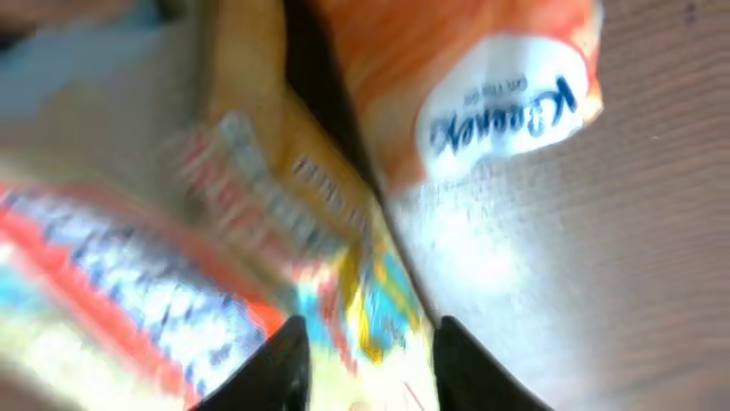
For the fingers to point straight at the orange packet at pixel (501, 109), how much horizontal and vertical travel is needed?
2.7 cm right / 5.8 cm up.
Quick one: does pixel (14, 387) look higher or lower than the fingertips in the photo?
Lower.
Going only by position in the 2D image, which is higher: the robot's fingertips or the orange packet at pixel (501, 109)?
The orange packet at pixel (501, 109).
